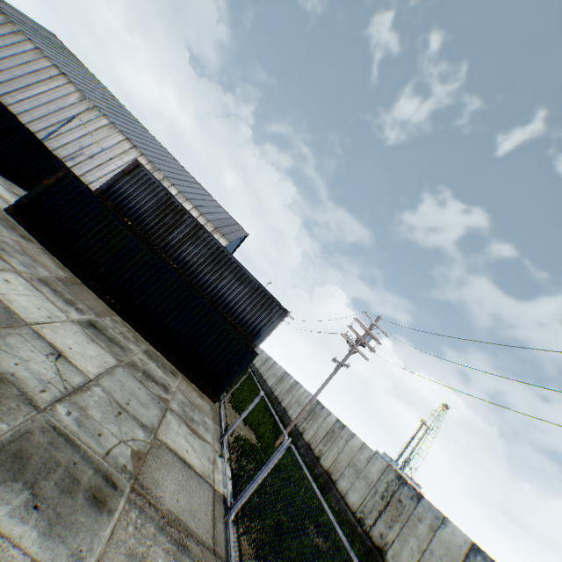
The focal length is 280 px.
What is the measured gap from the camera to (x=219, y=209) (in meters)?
50.8

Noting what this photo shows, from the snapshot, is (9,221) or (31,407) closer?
(31,407)

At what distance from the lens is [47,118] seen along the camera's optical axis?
36312mm

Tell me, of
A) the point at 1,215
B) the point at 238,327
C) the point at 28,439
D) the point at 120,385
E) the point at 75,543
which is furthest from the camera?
the point at 238,327

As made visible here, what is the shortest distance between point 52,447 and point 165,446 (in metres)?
3.02

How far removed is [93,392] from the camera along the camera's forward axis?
6285 mm

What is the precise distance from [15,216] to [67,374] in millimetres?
10076

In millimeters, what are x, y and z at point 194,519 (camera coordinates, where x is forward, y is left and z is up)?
(5523, 1700, -4686)

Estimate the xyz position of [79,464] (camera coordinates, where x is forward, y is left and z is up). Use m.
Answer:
(4.43, 3.18, -2.90)

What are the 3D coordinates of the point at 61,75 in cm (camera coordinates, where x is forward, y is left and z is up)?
(3831, 2987, 2808)

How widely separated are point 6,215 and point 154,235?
19.2 feet

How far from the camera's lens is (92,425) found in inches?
213

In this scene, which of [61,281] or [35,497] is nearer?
[35,497]

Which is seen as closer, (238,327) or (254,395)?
(238,327)

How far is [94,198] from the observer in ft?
41.7

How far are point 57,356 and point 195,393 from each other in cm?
669

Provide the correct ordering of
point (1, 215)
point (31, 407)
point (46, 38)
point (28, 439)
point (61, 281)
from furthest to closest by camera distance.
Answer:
point (46, 38)
point (1, 215)
point (61, 281)
point (31, 407)
point (28, 439)

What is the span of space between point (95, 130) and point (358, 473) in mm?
48466

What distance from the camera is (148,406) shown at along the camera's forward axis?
784 centimetres

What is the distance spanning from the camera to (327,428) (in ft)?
67.0

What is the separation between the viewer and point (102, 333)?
943cm

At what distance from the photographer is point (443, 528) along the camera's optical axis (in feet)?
35.1

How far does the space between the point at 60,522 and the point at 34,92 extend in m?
51.9
